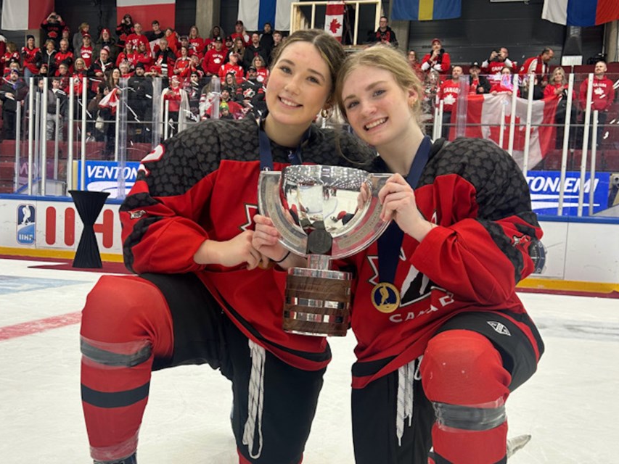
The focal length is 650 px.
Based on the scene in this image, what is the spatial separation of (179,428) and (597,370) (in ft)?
5.68

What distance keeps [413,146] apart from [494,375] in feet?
1.74

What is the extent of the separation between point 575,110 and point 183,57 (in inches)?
261

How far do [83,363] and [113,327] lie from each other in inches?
4.0

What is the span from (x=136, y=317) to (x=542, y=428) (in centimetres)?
125

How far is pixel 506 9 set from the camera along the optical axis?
11358 mm

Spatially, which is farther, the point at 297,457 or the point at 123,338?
the point at 297,457

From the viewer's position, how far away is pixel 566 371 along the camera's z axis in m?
2.55

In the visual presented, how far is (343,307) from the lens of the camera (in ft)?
3.83

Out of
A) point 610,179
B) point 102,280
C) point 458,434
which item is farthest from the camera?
point 610,179

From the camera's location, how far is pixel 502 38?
11.4 meters

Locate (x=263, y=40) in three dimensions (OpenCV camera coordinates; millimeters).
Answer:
(-754, -3104, 10498)

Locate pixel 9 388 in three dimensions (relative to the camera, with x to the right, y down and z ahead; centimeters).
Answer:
(-92, 48, 197)

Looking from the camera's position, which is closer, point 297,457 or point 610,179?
point 297,457

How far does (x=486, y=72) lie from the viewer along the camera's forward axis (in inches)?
378

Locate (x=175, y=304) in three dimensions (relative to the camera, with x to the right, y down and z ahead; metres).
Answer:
(-0.27, 0.15, 1.30)

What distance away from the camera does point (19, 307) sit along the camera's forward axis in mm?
3416

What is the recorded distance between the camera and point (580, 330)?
3.49 meters

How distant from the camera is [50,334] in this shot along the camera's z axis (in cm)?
280

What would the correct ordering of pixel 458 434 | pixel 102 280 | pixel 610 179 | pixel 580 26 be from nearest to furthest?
pixel 458 434 < pixel 102 280 < pixel 610 179 < pixel 580 26

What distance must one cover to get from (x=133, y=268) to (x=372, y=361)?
536 millimetres

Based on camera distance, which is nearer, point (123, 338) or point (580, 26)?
point (123, 338)

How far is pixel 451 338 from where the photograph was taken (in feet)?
3.58
